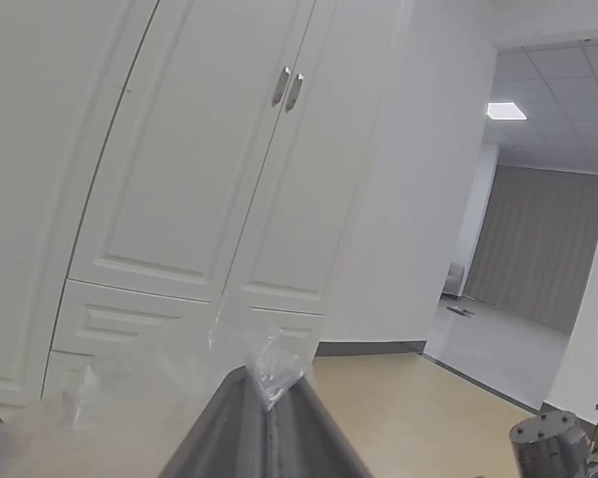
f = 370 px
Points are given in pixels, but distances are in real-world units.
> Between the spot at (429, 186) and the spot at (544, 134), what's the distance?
~410 centimeters
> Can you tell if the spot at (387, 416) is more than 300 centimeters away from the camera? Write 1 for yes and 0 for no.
0
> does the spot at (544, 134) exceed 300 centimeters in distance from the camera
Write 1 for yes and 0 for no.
1
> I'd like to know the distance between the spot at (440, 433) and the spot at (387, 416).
Just about 25 centimeters.
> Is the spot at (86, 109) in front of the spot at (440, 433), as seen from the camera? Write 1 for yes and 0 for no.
1
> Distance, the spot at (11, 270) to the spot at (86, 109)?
Best guess: 38 centimeters.
